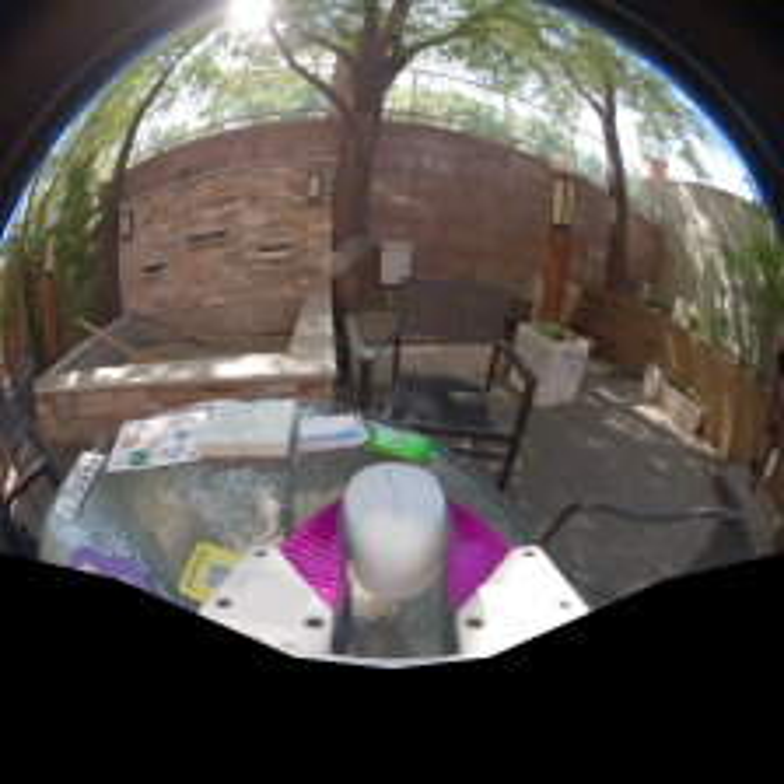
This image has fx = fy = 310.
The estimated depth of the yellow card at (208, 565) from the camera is 25.7 centimetres.
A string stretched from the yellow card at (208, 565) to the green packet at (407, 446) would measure 33.0 centimetres.
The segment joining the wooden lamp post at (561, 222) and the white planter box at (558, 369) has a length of 130.0 centimetres.
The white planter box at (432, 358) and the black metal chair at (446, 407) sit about 116.2 centimetres from each other.
